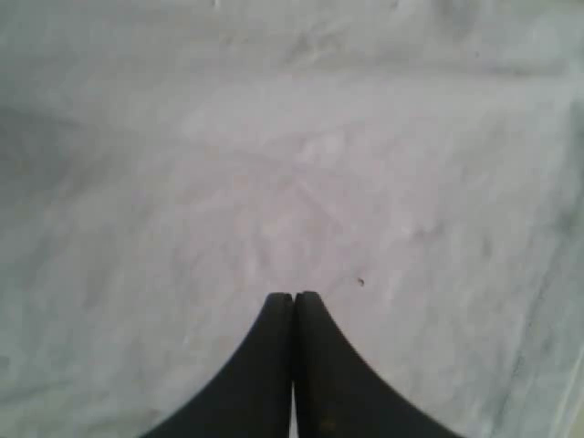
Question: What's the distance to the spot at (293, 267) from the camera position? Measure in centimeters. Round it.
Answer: The camera is 20 cm from the spot at (293, 267).

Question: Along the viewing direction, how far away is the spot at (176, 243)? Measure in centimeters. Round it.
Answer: It's roughly 20 cm from the lens.

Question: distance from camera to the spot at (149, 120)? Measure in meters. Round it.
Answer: Close to 0.20 m.

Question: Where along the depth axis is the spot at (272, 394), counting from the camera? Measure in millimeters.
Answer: Approximately 72 mm.

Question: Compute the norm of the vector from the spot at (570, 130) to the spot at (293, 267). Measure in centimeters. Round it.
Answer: Somewhere around 14 cm.

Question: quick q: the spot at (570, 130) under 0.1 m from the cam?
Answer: No.

